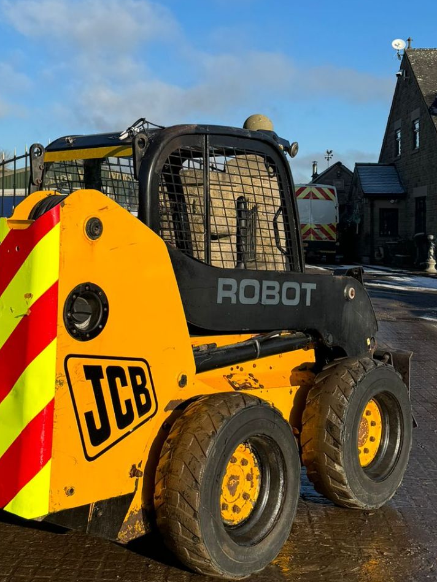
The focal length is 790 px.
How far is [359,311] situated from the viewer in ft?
17.9

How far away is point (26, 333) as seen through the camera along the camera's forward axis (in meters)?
3.38

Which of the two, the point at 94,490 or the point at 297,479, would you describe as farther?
the point at 297,479

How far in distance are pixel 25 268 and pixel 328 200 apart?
28.8 meters

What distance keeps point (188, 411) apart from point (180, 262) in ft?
2.41

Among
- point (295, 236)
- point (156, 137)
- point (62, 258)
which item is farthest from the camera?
point (295, 236)

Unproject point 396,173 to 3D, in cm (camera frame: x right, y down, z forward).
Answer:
(755, -506, 3420)

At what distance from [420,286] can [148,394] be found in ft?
64.5

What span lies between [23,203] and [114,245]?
46 centimetres

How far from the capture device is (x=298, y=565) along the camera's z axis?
4.48m

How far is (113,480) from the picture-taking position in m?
3.67

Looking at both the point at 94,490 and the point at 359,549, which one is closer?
the point at 94,490

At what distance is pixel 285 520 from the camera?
4.38 meters

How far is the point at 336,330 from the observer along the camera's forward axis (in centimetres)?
523

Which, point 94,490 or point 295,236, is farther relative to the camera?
point 295,236

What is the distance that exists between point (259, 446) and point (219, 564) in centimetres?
66

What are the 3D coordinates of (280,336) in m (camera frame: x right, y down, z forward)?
(0.37, 0.27, 4.88)

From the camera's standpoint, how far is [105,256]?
138 inches

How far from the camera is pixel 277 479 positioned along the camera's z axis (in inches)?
173

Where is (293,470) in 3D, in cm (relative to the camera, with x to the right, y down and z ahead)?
(39, 95, 444)

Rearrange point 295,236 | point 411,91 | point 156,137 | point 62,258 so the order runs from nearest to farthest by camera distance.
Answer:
point 62,258
point 156,137
point 295,236
point 411,91

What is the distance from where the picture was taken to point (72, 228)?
3.37 metres

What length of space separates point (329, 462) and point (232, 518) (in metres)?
0.90
